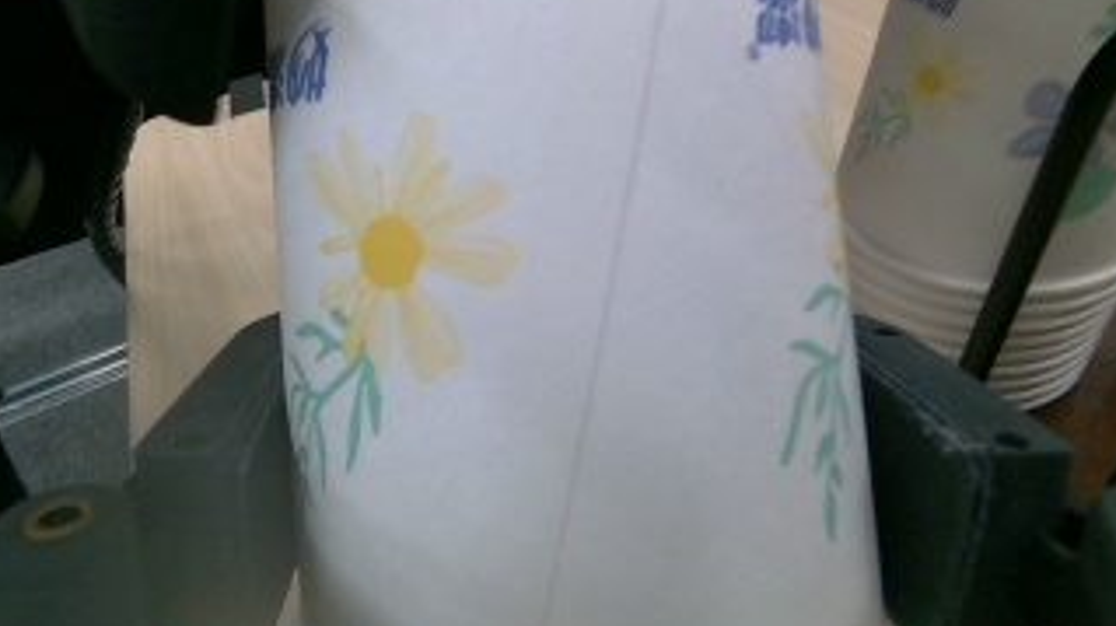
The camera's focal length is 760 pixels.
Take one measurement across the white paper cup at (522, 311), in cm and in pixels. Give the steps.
True size ≈ 5.3 cm
Edges: (286, 320), (845, 299)
Apparent size = sqrt((845 - 286)^2 + (320 - 299)^2) = 559 px
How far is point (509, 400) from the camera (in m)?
0.064
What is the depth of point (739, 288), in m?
0.065
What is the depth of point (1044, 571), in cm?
6.6
